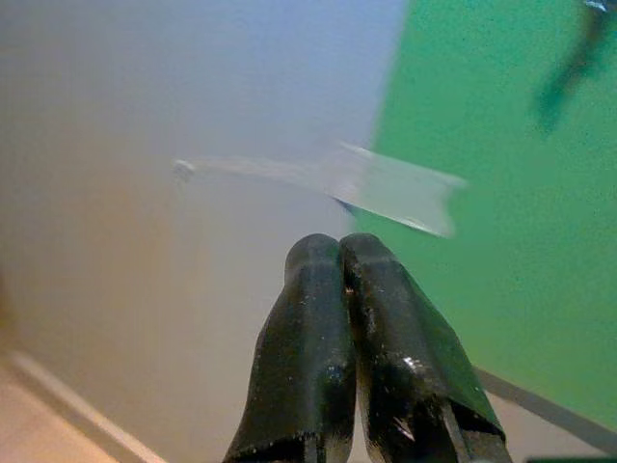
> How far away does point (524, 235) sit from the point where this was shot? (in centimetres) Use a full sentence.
Point (524, 235) appears at a camera distance of 25.1 cm.
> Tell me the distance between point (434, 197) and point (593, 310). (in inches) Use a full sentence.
Between point (434, 197) and point (593, 310), the distance is 4.8 in.
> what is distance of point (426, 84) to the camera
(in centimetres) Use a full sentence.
Point (426, 84) appears at a camera distance of 24.8 cm.
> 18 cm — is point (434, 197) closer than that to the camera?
No.
